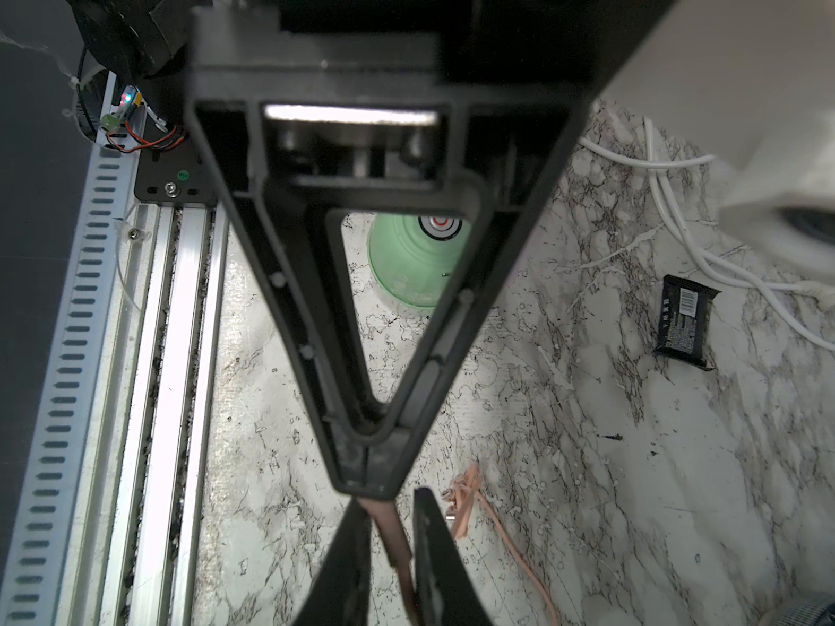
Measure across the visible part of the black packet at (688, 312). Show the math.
Real size ≈ 7.8 cm
Opposite edges: (683, 361), (692, 280)
Apparent size = √((692 - 683)² + (361 - 280)²) = 81 px
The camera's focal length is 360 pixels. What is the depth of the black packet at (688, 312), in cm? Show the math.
Depth = focal length × real size / apparent size = 360 × 7.8 / 81 = 34.7 cm
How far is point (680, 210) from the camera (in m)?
0.405
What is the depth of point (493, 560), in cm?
29.7
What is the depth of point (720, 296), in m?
0.383
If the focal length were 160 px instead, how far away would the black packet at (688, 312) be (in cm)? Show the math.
Depth = focal length × real size / apparent size = 160 × 7.8 / 81 = 15.4 cm
